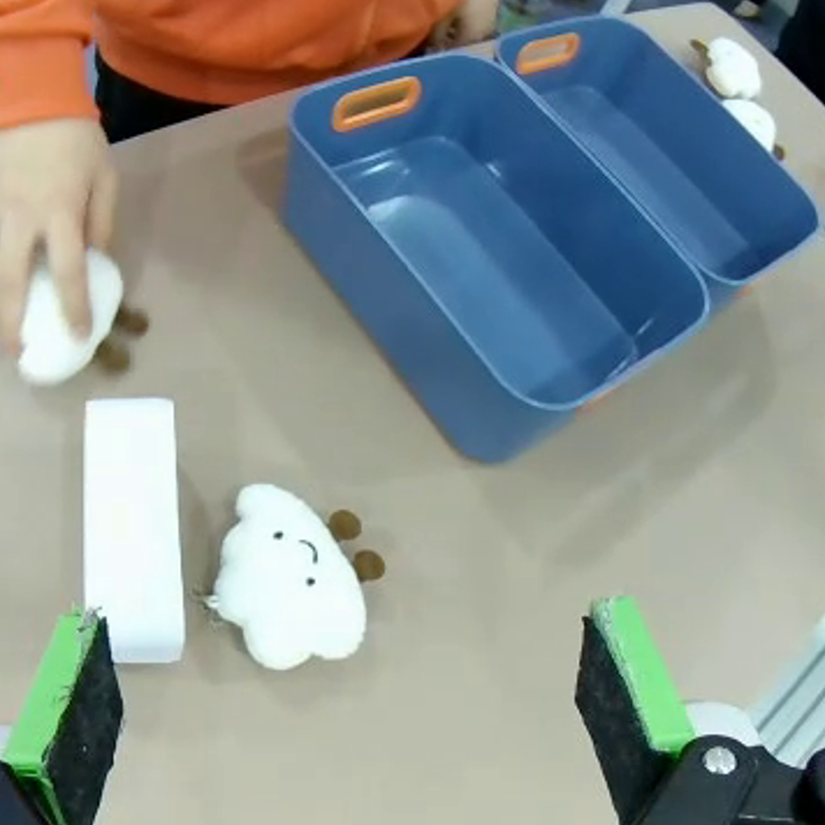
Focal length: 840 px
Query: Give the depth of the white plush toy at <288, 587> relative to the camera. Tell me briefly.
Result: Maybe 43.6 centimetres.
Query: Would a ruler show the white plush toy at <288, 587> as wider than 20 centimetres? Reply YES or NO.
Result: NO
